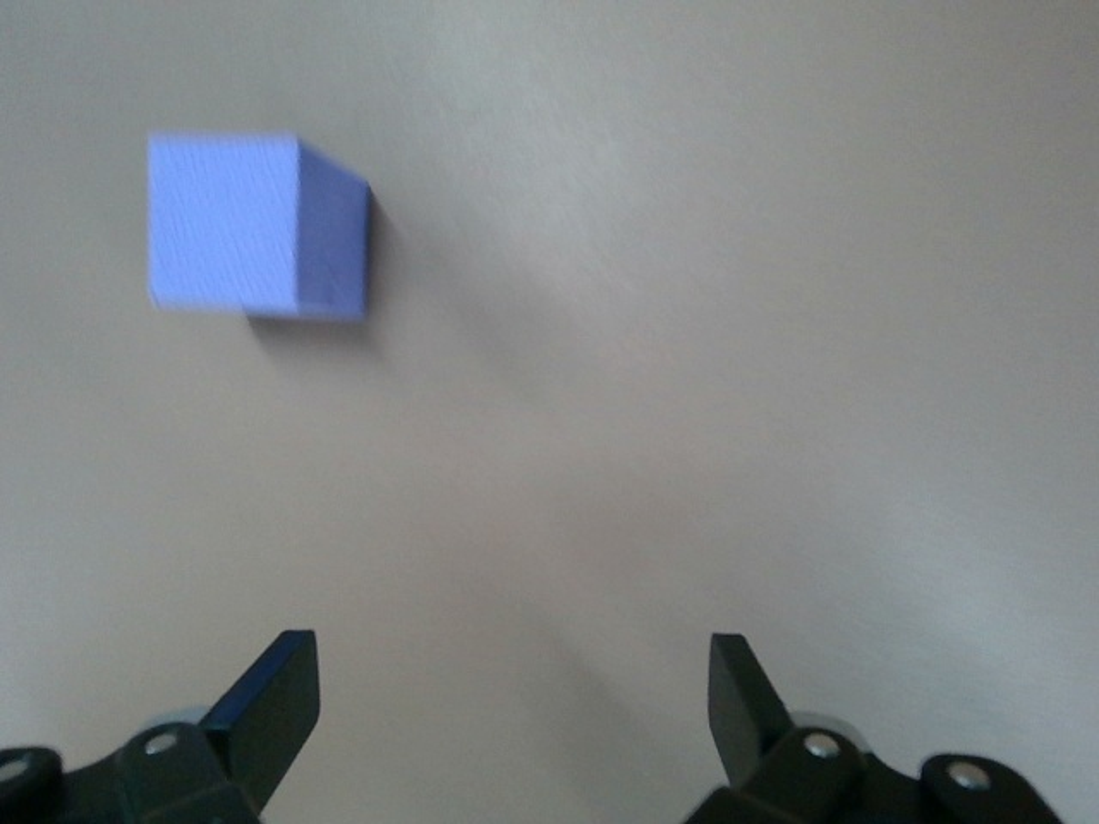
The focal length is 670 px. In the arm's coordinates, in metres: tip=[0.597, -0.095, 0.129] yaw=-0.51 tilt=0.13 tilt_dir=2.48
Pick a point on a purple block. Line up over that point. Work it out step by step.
Purple block: at (258, 222)
Going straight down, the gripper lands at: (572, 538)
Gap right in the picture ≈ -0.105 m
Gap up in the picture ≈ 0.131 m
Picture right, in the arm's axes = (cos(yaw), sin(yaw)) = (cos(-0.51), sin(-0.51)) = (0.873, -0.488)
Picture up, in the arm's axes = (-sin(yaw), cos(yaw)) = (0.488, 0.873)
Move = gap right × picture right + gap up × picture up = -0.105 × (0.873, -0.488) + 0.131 × (0.488, 0.873) = (-0.028, 0.166) m
Target = tip + move = (0.597, -0.095) + (-0.028, 0.166) = (0.569, 0.071) m
Distance to move = √((-0.028)² + 0.166²) = 0.168 m
Lined up to begin with (within 0.02 m)? 0.168 ≥ 0.02, so no
